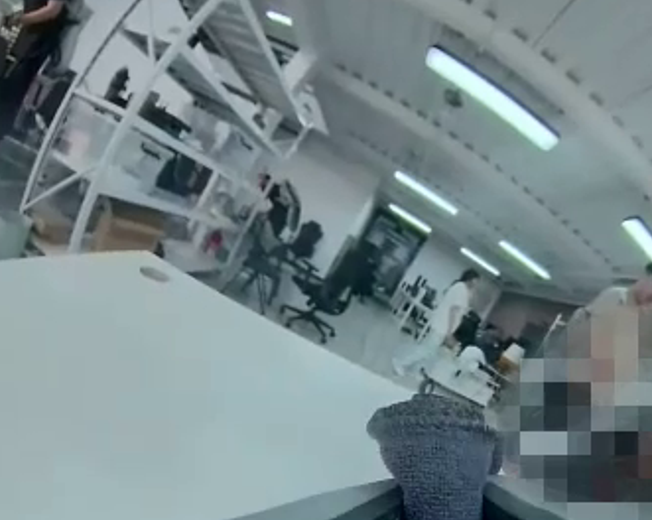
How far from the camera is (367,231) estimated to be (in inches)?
215.46

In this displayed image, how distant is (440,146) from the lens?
4.009 metres

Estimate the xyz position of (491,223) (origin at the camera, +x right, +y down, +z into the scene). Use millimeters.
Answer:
(2792, -749, 4691)

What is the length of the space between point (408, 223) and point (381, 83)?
2.343 meters

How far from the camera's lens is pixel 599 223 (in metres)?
2.935

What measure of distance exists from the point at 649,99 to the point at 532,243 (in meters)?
3.554

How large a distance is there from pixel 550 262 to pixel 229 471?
18.668ft

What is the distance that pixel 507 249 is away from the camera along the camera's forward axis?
15.143 ft

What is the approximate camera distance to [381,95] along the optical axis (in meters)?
4.110

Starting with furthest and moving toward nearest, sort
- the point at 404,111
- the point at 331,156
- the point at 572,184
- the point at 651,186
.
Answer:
the point at 331,156, the point at 404,111, the point at 572,184, the point at 651,186

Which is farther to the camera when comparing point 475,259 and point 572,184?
point 475,259

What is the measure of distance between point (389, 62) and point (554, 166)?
231.1cm

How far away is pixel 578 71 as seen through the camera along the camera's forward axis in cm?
164.8

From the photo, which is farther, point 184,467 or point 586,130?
point 586,130

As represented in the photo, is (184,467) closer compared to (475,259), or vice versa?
(184,467)

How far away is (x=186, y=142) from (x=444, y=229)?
13.711 ft

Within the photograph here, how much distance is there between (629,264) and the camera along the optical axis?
301.1 cm

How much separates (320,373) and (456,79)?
105.74 inches

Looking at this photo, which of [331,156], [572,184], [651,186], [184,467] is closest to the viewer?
[184,467]

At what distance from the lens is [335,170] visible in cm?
577.8

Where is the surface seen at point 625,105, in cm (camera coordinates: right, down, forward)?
(210.1, -139.0, 148.9)

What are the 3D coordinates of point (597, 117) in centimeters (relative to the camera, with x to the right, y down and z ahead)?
(202.6, -133.1, 172.1)

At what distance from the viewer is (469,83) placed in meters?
2.209
